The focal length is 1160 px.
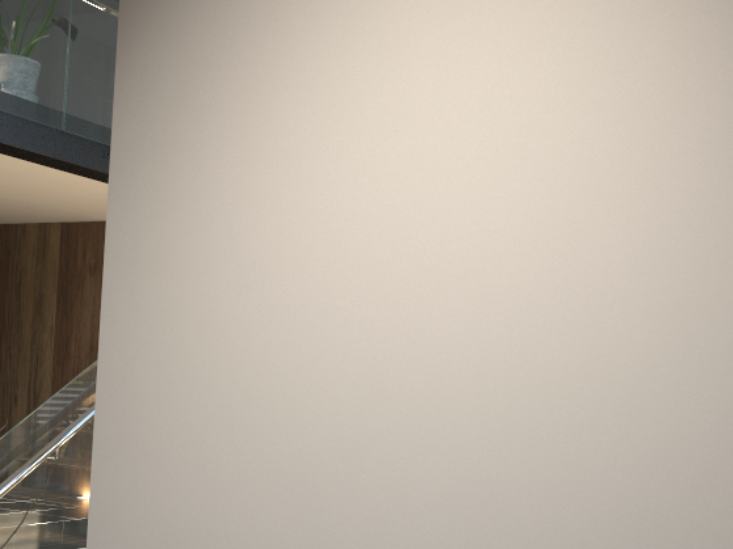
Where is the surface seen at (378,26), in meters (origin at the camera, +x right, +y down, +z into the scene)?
(0.01, -0.31, 1.51)

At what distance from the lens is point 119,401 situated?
1.62 metres

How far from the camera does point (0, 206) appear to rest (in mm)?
10514

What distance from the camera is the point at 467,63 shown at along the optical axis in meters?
1.45

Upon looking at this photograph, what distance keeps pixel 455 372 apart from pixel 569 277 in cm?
18

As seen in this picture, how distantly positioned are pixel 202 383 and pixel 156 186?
0.95 feet

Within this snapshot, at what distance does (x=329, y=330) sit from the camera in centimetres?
149

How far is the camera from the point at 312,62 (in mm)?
1546

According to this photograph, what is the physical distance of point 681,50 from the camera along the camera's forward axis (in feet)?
4.40

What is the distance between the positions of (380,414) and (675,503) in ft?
1.20

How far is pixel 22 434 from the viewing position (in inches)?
208

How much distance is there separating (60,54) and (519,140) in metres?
7.02

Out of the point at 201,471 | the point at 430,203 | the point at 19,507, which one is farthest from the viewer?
the point at 19,507

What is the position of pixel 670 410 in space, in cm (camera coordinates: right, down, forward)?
(33, 15, 130)

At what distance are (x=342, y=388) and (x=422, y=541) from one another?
216 mm

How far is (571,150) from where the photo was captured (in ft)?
4.53

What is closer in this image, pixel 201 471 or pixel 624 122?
pixel 624 122

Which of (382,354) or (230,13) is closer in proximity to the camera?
(382,354)

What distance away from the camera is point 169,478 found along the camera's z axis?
157 centimetres

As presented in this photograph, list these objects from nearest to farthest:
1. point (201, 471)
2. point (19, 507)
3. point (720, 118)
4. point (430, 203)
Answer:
point (720, 118) < point (430, 203) < point (201, 471) < point (19, 507)

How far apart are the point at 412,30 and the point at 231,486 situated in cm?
63

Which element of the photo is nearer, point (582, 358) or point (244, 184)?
point (582, 358)

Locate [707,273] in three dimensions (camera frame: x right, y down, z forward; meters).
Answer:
(0.37, 0.00, 1.30)
